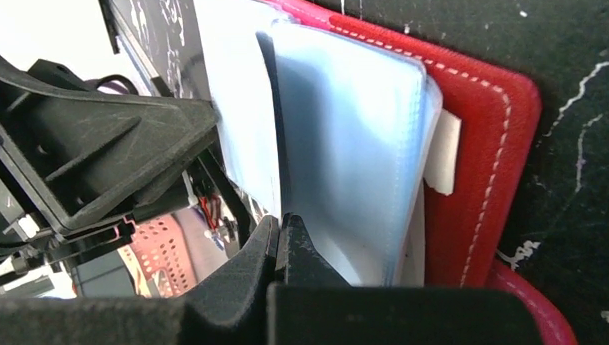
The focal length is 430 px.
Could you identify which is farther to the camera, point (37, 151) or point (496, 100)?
point (37, 151)

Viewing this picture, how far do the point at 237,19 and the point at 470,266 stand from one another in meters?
0.11

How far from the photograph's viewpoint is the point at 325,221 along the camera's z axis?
0.451ft

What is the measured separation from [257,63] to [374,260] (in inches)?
2.99

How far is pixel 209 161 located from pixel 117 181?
0.12 m

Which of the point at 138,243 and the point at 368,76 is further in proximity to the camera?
the point at 138,243

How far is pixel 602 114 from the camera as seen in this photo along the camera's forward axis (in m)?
0.06

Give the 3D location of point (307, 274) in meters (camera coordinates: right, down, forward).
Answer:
(0.001, 0.021, 0.089)

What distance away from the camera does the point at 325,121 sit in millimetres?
120

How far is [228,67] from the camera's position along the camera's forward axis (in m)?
0.17

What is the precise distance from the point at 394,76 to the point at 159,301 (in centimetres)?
7.0

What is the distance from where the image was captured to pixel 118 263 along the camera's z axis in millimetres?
2467

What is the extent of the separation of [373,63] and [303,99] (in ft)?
0.12

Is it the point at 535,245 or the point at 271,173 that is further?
the point at 271,173

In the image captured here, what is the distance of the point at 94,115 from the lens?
0.20 m

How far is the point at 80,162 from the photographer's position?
0.20 metres

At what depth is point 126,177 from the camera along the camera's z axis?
0.20 m

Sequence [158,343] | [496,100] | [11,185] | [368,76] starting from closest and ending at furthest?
1. [158,343]
2. [496,100]
3. [368,76]
4. [11,185]

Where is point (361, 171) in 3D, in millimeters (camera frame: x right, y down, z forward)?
(15, 0, 111)

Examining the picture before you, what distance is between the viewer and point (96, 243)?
11.64 inches

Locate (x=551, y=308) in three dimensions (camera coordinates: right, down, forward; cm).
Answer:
(4.8, 2.7, 8.4)

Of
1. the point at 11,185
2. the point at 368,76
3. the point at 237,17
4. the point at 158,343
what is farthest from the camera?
the point at 11,185
